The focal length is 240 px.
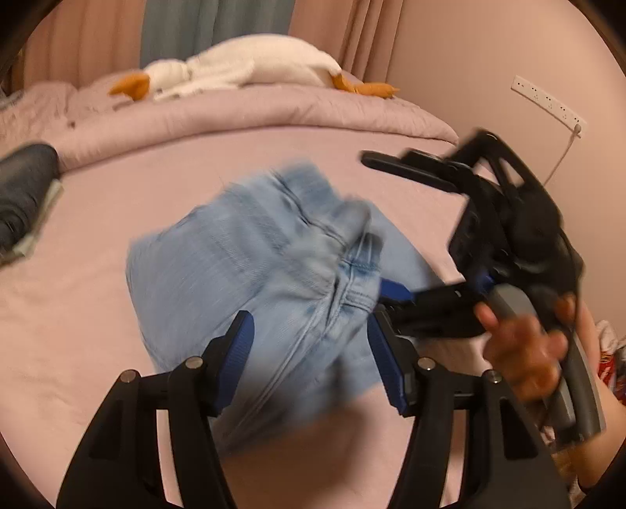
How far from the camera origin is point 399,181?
1.273ft

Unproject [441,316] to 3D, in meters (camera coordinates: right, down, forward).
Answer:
(0.088, 0.043, 0.148)

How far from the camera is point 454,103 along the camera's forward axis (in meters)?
0.894

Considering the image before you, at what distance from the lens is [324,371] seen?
5.83 inches

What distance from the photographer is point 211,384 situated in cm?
6.7

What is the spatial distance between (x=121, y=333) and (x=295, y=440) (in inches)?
5.95

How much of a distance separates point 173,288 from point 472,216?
20.5cm

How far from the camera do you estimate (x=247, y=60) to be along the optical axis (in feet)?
1.478

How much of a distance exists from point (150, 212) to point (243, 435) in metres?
0.250

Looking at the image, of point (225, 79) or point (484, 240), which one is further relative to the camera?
point (225, 79)

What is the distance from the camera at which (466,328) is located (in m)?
0.145

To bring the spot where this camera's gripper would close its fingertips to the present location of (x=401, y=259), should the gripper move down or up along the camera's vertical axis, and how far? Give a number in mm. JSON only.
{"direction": "up", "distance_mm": 31}

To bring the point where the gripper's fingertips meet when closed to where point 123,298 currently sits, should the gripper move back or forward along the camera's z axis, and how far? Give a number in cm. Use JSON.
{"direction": "forward", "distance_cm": 2.5}

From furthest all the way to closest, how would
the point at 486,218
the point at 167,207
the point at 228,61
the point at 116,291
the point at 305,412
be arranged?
the point at 228,61
the point at 167,207
the point at 116,291
the point at 305,412
the point at 486,218

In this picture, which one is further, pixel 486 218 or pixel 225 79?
pixel 225 79

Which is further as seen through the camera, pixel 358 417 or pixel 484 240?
pixel 358 417

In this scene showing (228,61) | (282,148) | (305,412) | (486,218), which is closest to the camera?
(486,218)

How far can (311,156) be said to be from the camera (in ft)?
1.254

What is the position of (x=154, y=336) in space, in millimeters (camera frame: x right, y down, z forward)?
(-116, 58, 139)

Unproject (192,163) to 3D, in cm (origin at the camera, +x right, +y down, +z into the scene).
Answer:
(-18.7, -14.2, 31.6)

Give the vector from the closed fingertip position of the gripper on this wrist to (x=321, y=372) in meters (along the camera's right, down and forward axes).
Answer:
(0.005, 0.042, 0.015)

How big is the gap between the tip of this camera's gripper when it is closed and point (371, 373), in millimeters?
70

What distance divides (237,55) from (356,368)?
0.716 meters

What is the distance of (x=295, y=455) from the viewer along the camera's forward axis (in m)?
0.111

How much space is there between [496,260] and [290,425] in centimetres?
15.9

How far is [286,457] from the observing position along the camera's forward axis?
0.355 feet

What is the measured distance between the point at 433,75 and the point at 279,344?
1461mm
